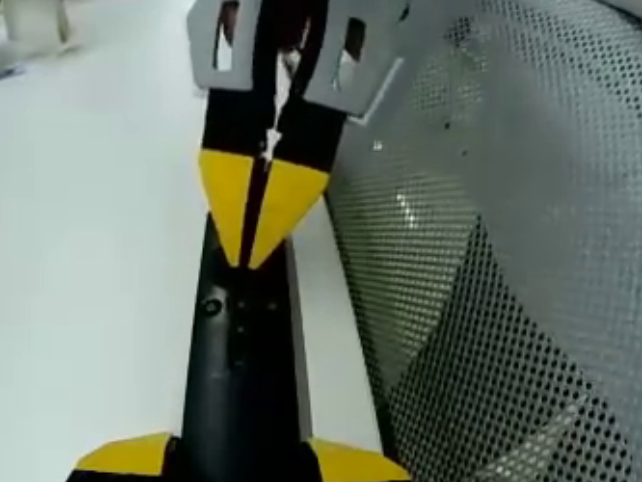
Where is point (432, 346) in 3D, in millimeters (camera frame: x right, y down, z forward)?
(56, 50, 190)

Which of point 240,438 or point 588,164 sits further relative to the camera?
point 588,164

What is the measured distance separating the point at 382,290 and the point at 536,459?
0.12 metres

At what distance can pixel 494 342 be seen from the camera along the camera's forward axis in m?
0.17

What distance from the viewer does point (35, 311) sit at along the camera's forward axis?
0.490ft

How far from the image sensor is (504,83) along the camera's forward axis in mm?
182

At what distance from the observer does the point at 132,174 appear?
0.24 metres

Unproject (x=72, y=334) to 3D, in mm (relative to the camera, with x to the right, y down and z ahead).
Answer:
(-103, 40, 146)

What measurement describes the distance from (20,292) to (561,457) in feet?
0.83

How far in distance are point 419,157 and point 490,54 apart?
0.235 ft

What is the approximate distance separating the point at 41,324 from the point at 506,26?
0.27 m

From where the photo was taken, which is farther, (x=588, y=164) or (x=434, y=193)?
(x=434, y=193)

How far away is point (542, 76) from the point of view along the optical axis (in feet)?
0.54

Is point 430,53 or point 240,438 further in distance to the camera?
point 430,53

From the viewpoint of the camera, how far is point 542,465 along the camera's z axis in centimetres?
12.9

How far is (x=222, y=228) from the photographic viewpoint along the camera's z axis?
152 mm

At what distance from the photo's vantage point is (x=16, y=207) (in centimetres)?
20.0

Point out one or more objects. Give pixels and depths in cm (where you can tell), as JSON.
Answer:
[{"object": "black remote control", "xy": [240, 386], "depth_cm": 12.5}, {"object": "clear jar", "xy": [33, 6]}]
